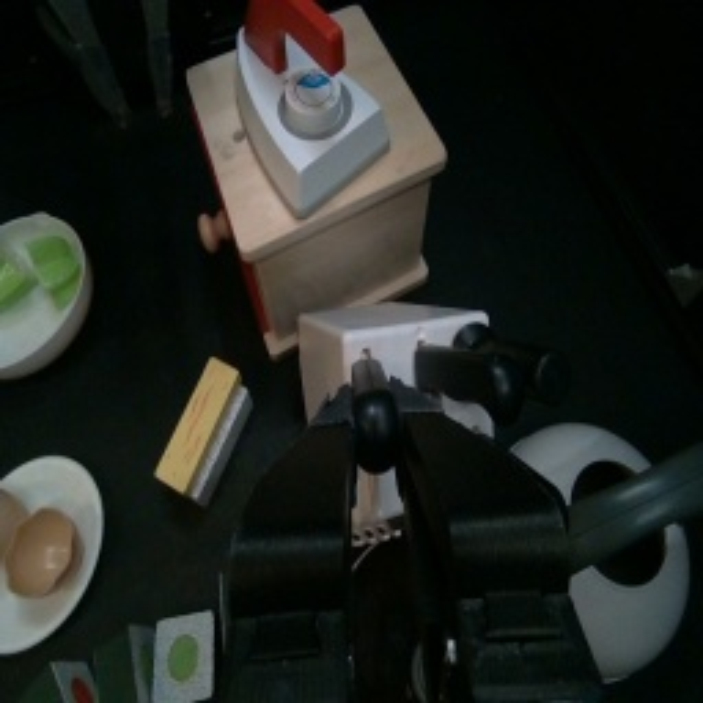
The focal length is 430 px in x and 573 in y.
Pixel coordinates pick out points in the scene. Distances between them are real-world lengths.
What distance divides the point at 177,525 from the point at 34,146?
0.41 metres

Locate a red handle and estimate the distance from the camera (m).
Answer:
(314, 31), 0.226 m

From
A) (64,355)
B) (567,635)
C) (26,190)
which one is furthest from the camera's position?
(26,190)

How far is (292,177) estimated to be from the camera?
9.99 inches

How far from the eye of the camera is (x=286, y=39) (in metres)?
0.28

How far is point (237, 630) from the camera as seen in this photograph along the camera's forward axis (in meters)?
0.07

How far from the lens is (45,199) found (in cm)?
45.5

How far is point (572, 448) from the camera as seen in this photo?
0.25 m

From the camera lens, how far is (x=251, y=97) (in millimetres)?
271

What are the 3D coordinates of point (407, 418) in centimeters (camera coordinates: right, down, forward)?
(1.5, 1.3, 11.1)

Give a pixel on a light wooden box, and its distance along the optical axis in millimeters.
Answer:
(325,215), 268 millimeters

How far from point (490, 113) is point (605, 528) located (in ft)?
1.31

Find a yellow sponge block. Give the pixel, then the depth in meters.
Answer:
(204, 429), 0.303 meters

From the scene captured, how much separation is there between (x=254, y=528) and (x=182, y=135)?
0.50 m

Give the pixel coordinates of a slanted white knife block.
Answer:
(383,352)

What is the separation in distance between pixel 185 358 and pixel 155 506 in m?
0.10

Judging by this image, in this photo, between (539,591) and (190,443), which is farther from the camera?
(190,443)

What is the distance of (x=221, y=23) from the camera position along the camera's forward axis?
521mm

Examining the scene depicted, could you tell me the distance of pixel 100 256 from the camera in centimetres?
41.7

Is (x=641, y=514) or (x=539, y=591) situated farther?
(x=641, y=514)

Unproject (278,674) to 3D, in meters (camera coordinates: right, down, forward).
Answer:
(-0.011, 0.038, 0.068)
